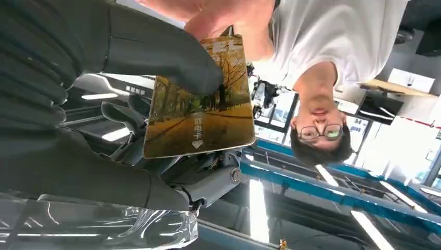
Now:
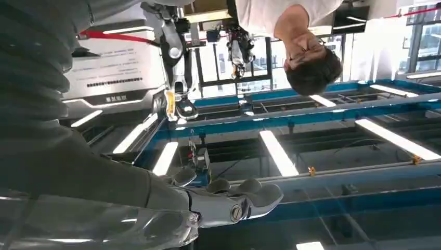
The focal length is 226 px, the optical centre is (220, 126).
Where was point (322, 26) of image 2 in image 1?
[349, 102]
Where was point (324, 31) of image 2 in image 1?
[349, 108]
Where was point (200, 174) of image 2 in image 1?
hidden
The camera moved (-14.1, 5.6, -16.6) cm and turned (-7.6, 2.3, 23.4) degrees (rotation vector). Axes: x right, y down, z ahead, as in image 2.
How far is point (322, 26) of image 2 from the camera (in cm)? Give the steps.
Same point in image 1: (349, 102)
Lens distortion: small
With the camera's turn undone = (349, 102) rotated by (7.6, -2.3, -23.4) degrees = (316, 24)
Shift in x = 316 - 322 = -6 px, too small to triangulate
Estimated depth: about 264.1 cm
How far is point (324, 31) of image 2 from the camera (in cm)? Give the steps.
Same point in image 1: (349, 108)
Lens distortion: small
With the camera's turn undone = (349, 108) rotated by (7.6, -2.3, -23.4) degrees = (318, 30)
Shift in x = 318 - 324 = -6 px, too small to triangulate
Estimated depth: about 267.3 cm
